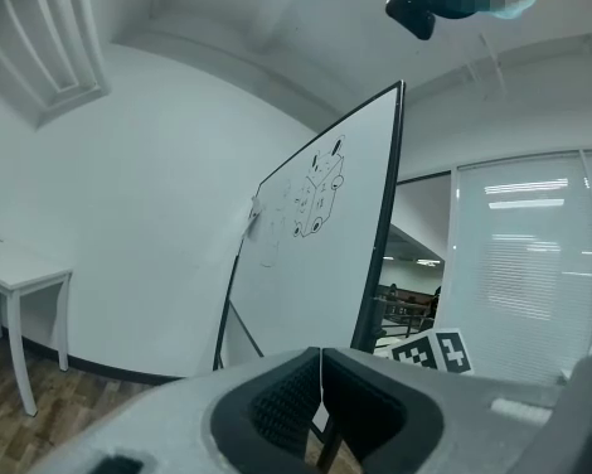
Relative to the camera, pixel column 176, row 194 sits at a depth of 127.2cm.
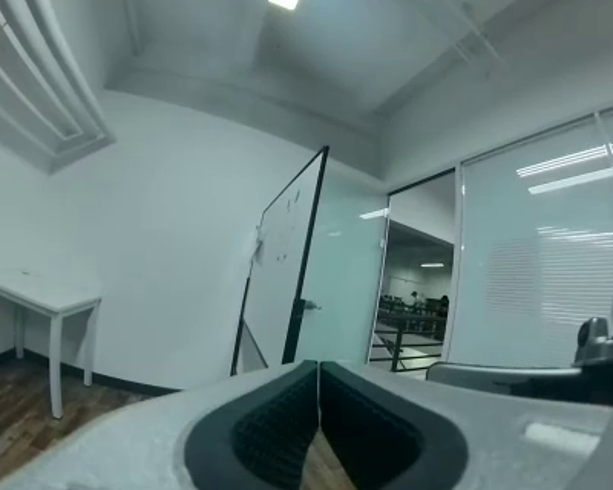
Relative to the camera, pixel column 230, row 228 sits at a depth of 193.0cm.
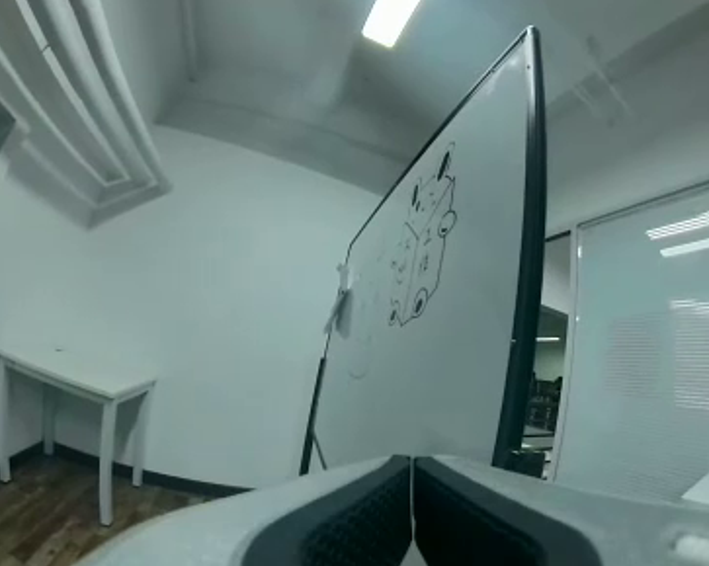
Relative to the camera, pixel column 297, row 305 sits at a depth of 215.6cm.
